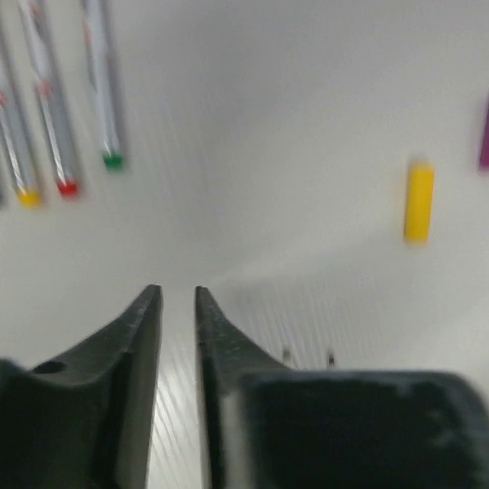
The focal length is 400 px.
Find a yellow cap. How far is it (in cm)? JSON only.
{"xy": [31, 199], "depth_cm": 19.5}
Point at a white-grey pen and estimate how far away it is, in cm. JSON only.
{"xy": [60, 142], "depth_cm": 19.3}
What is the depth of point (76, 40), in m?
0.195
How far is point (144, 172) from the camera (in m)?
0.203
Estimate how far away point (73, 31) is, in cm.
19.4
